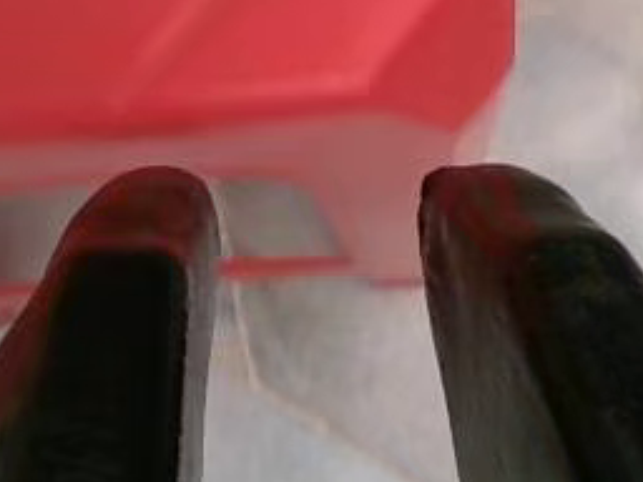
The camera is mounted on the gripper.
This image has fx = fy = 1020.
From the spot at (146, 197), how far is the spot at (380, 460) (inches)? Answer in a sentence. In the real scene, the spot at (146, 197) and the spot at (380, 460) are separated by 22.9 in, point to point.
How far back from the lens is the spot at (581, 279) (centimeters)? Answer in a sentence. The distance from the camera to the spot at (581, 279) is 6.9 cm.
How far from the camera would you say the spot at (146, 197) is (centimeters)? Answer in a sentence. The spot at (146, 197) sits 8.6 cm from the camera.
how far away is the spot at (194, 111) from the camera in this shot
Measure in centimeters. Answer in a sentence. The range from the camera to the spot at (194, 111) is 22.1 cm.
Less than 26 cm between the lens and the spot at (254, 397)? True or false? false
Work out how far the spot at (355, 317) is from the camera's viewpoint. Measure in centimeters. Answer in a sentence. The camera sees the spot at (355, 317) at a depth of 65.2 cm.
